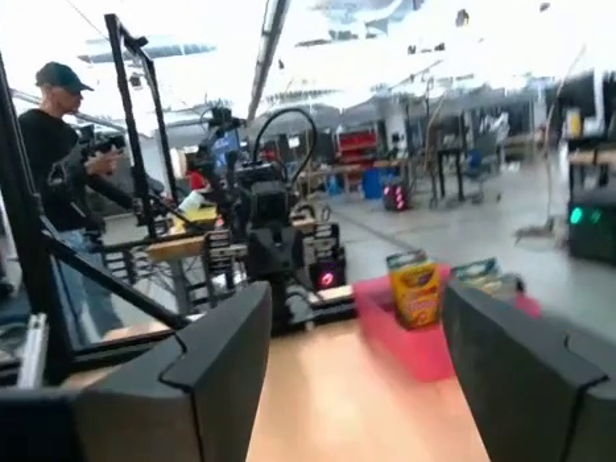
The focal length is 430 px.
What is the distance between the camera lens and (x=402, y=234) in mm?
4882

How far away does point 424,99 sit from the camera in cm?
529.9

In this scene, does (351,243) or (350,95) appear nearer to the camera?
(351,243)

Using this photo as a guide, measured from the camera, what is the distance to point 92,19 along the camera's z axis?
4.431 metres

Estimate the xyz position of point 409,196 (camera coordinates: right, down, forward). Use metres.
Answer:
(1.371, -0.474, 5.739)

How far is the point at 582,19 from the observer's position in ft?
12.642

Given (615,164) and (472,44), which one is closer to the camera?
(615,164)

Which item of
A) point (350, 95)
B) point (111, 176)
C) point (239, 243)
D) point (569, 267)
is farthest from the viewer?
point (350, 95)

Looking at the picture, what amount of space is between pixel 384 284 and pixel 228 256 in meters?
0.287

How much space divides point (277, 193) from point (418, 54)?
16.824 feet

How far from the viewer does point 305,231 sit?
0.589m

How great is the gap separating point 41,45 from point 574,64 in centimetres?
515.6

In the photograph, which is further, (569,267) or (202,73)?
(202,73)

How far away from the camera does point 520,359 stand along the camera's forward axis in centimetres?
7.1

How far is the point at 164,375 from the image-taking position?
6.2cm

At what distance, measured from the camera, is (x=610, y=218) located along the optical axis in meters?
3.002

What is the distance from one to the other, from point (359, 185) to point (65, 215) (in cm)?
437.7

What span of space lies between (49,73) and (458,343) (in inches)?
98.73

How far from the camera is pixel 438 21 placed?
482.0 cm

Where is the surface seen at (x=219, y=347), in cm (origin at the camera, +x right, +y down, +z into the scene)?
(-1.4, 1.9, 7.0)

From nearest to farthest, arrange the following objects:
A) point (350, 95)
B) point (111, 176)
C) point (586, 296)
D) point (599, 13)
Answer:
point (111, 176) → point (586, 296) → point (599, 13) → point (350, 95)

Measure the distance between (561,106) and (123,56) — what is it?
353.5 cm

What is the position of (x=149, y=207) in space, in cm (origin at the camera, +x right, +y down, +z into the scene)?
(-75.2, -11.1, 206.5)
